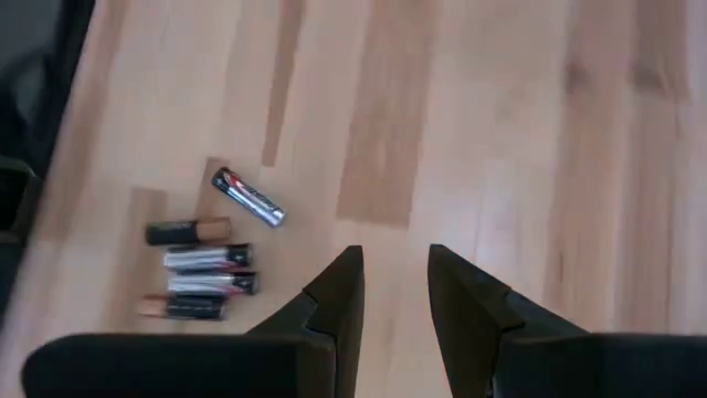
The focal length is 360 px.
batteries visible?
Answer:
yes
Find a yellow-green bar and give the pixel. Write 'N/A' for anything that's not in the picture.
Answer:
N/A
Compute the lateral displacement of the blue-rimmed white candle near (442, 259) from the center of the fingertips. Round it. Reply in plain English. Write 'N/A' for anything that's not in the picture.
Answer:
N/A
